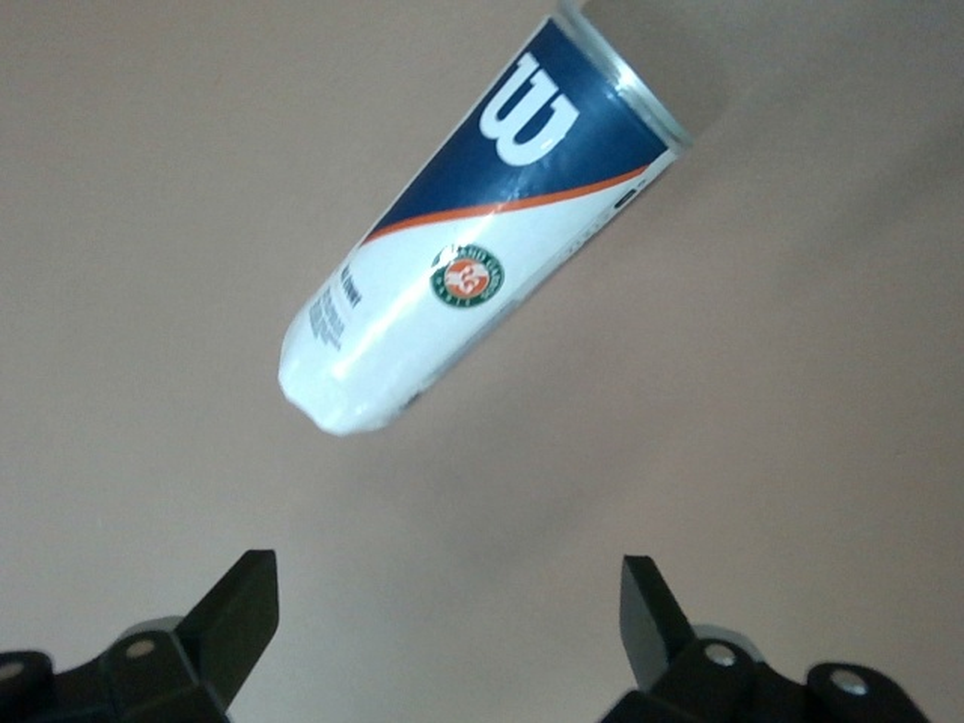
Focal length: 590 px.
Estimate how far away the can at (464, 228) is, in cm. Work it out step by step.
Actual size ≈ 6.8 cm
Endpoints: (409, 182), (535, 288)
Size in pixels = √((535 - 409)² + (288 - 182)²) = 165 px
Distance from the camera = focal length · actual size / size in pixels = 590 · 6.8 / 165 = 24.3 cm
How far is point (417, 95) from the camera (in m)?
0.280
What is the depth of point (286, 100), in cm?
29.7
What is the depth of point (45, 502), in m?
0.481
